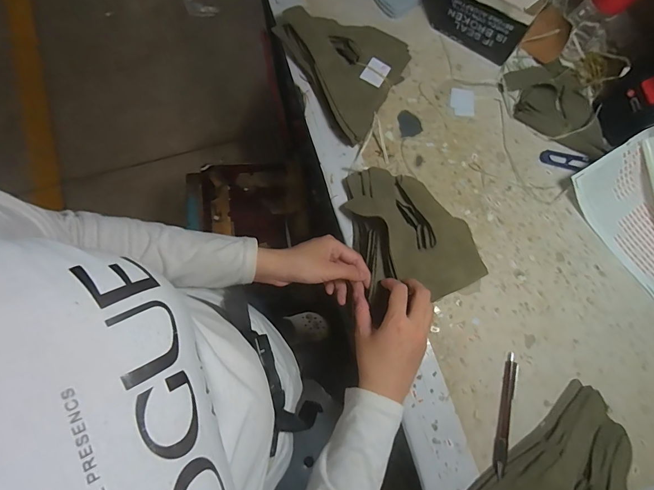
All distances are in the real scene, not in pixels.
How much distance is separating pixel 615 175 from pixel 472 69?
252 mm

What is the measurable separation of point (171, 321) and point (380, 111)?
1.458 feet

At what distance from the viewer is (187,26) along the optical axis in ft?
5.335

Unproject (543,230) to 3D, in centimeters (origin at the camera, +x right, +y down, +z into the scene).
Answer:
(30.5, -2.0, 51.7)

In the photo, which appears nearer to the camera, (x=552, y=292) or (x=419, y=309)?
(x=419, y=309)

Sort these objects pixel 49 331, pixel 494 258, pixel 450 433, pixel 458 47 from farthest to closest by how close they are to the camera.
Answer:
pixel 458 47, pixel 494 258, pixel 450 433, pixel 49 331

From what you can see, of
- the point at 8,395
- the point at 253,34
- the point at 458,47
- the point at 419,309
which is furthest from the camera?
the point at 253,34

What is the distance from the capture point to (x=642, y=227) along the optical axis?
0.524m

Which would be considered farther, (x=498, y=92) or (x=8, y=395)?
(x=498, y=92)

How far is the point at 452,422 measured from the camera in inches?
18.16

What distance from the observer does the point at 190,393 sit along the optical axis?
20.3 centimetres

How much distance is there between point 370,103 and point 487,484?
20.02 inches

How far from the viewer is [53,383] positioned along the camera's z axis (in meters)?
0.156

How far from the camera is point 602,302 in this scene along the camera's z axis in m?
0.497

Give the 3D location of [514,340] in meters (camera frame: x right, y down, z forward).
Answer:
(0.246, 0.126, 0.482)

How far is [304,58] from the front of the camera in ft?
1.789

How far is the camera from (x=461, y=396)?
46.9 cm

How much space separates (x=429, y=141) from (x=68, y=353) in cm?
49.9

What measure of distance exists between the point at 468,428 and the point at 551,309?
19.3cm

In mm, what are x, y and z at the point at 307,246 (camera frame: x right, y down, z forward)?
(-23, 2, 422)

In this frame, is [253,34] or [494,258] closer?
[494,258]

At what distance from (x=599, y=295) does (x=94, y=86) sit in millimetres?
1929

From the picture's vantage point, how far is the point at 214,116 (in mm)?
1552
